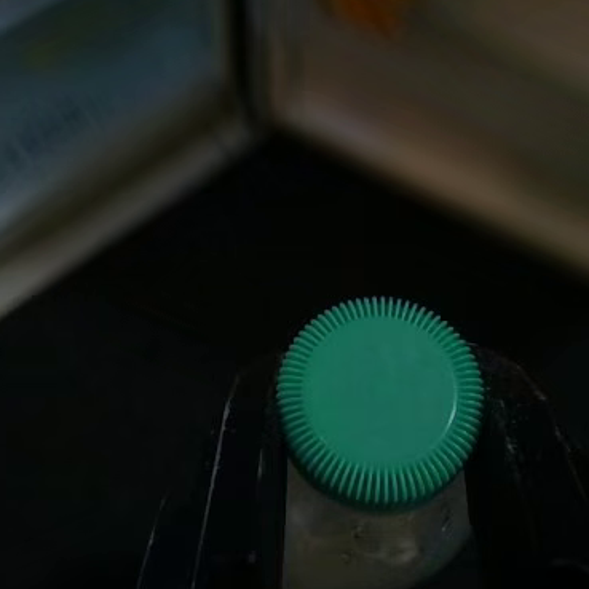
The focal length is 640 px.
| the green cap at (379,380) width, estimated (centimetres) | 3 |
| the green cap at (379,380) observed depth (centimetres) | 8 |
